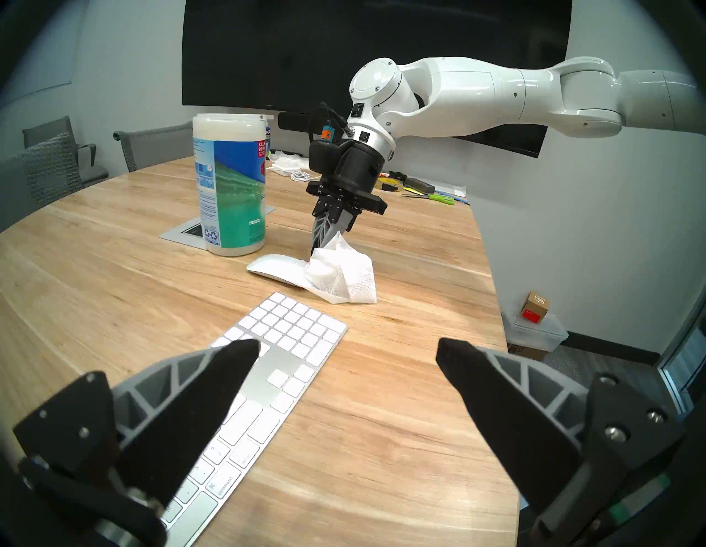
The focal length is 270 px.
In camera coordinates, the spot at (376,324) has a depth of 35 cm.
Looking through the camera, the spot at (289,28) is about 93 cm away.
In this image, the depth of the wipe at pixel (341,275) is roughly 36 cm.
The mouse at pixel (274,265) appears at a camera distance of 41 cm.
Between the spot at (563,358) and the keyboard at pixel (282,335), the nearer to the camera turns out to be the keyboard at pixel (282,335).
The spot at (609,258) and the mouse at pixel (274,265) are 164 cm apart.
